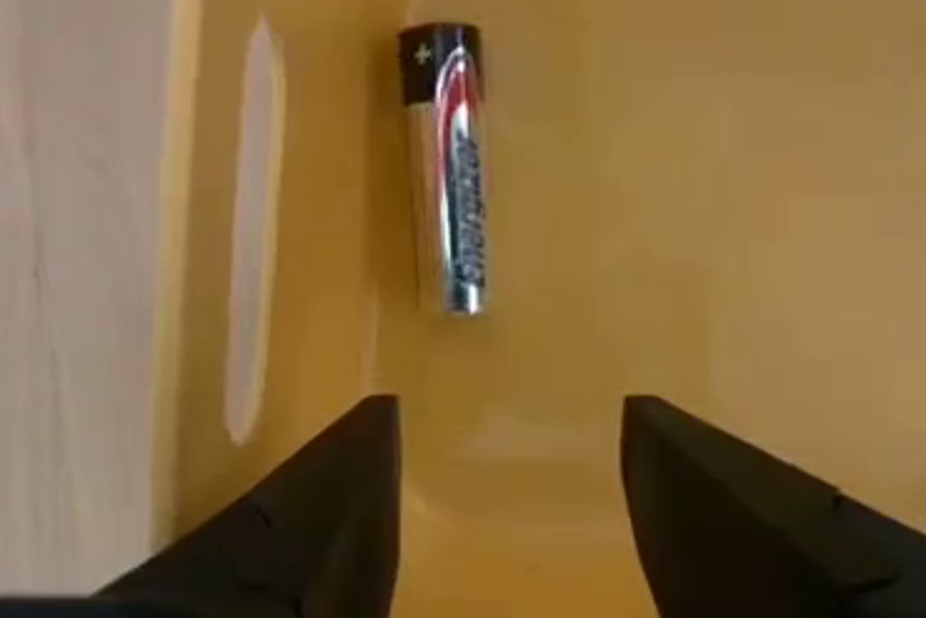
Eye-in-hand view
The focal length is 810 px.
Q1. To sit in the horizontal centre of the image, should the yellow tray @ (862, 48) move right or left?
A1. left

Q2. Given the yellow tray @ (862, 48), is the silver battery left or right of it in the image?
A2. left

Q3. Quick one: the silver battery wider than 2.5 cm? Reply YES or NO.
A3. NO

